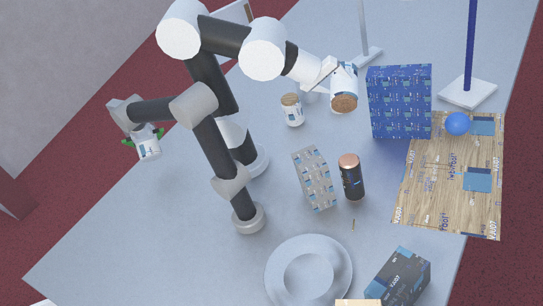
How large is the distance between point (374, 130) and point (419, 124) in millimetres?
128

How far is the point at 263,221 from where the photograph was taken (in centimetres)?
106.5

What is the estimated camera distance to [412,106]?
3.530 feet

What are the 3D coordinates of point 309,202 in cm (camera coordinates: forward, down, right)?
(105.9, 13.2, 10.3)

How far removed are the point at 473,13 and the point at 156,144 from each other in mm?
1002

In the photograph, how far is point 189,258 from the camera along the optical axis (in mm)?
1056

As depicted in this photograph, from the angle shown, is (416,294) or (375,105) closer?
(416,294)

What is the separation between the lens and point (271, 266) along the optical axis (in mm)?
953

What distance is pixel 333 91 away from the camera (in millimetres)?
1001

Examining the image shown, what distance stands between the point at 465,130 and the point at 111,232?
1.070 meters

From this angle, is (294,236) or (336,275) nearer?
(336,275)

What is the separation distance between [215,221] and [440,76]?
0.884 m

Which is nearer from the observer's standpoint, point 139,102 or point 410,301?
point 410,301

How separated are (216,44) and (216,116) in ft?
0.763

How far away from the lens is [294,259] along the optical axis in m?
0.965

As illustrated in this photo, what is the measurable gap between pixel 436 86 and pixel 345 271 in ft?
2.414

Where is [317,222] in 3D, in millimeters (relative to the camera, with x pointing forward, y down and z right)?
(1032, 181, 119)

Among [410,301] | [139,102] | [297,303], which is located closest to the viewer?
[410,301]

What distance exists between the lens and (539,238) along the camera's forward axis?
1635 millimetres

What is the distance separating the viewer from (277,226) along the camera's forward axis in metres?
1.058

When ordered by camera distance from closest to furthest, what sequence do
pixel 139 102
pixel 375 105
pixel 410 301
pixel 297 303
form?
pixel 410 301 < pixel 297 303 < pixel 139 102 < pixel 375 105

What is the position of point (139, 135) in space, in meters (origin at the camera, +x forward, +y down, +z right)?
(1.113, -0.050, -0.371)

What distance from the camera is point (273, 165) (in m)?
1.233
